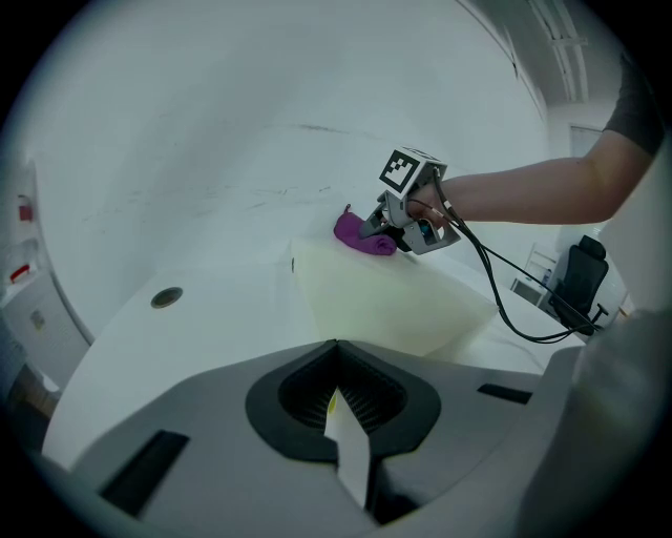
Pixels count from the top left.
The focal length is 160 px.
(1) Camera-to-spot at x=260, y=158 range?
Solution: ~26.8 cm.
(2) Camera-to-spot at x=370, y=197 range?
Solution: ~37.4 cm.
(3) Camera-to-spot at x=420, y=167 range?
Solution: ~17.6 cm.
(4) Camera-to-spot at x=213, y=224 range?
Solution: ~29.1 cm.
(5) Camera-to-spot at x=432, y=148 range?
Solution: ~35.7 cm.
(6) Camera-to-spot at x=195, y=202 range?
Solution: ~25.8 cm.
